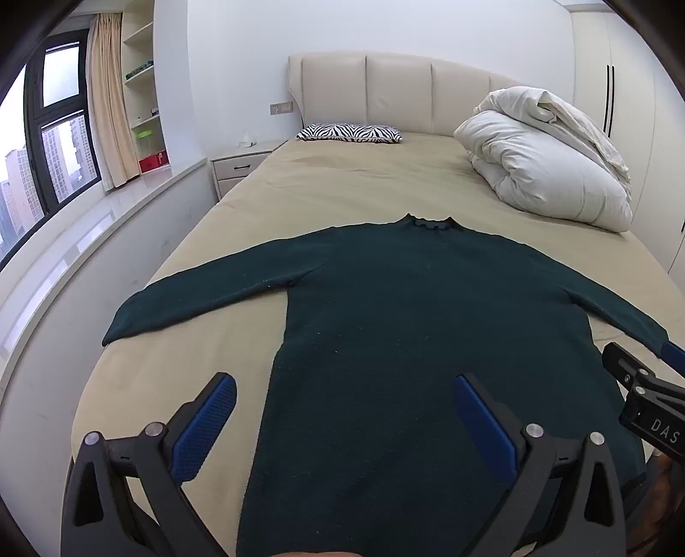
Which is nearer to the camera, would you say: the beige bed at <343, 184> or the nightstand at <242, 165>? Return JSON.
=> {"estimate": "beige bed"}
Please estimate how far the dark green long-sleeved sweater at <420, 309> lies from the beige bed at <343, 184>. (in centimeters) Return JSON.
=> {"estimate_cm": 48.6}
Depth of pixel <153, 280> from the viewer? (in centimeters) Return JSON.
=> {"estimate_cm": 38.5}
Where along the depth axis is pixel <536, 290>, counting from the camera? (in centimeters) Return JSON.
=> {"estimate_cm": 33.7}
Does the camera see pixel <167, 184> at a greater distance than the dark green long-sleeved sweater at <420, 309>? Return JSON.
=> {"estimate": true}
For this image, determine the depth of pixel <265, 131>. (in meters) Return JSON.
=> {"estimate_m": 1.646}
